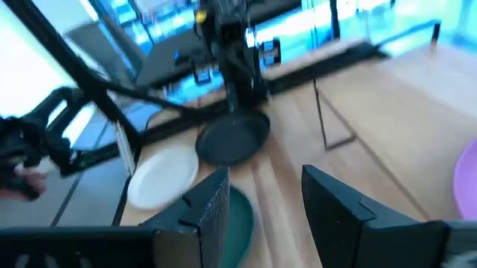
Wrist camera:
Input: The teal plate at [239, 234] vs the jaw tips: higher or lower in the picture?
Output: lower
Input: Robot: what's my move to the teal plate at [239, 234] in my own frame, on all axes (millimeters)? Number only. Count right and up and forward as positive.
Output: [-17, -243, 223]
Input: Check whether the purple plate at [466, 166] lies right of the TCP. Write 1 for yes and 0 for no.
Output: 1
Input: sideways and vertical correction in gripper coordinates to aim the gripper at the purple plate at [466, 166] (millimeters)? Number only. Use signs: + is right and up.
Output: [173, -38]
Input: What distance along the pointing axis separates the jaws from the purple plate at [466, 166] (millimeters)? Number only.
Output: 80
